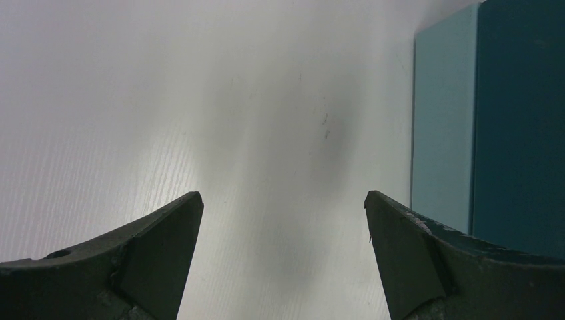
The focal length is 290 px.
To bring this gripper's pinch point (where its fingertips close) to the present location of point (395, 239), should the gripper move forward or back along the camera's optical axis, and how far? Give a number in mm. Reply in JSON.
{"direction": "back", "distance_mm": 40}

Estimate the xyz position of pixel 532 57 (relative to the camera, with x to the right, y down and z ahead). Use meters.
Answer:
(0.188, -0.079, 0.218)

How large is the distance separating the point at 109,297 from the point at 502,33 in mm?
304

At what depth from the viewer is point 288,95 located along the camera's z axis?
291 millimetres

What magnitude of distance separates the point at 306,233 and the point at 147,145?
180mm

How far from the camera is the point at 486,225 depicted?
240mm

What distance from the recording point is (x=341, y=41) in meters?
0.301

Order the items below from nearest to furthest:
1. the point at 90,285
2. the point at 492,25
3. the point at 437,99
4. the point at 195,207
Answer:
the point at 90,285, the point at 195,207, the point at 492,25, the point at 437,99

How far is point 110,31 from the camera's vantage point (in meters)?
0.250

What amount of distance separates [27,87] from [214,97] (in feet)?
0.500

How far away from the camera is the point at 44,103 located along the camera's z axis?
0.794 feet

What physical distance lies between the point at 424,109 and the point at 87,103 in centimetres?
32.6

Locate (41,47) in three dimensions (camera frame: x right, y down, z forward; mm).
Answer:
(-206, -95, 239)

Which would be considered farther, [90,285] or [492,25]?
[492,25]

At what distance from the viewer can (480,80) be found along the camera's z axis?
0.793 ft

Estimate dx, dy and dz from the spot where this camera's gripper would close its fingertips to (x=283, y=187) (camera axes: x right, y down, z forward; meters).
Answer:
(-0.002, 0.009, 0.147)

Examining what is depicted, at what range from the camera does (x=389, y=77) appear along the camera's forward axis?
1.039 feet

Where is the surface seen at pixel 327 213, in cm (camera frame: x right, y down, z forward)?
(4.3, 5.6, 31.0)

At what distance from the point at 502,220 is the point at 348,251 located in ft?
0.484

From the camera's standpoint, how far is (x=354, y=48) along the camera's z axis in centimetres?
30.5

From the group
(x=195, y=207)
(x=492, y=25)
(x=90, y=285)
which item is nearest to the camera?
(x=90, y=285)

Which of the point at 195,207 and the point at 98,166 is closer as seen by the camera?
the point at 195,207

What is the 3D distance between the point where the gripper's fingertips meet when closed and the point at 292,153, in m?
0.149

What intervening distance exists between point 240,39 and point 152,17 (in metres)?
0.080

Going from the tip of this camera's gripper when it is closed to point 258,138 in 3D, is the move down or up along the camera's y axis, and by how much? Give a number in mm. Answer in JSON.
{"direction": "up", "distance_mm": 41}

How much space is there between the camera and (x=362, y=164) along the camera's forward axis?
316 mm

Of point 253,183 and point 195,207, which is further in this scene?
point 253,183
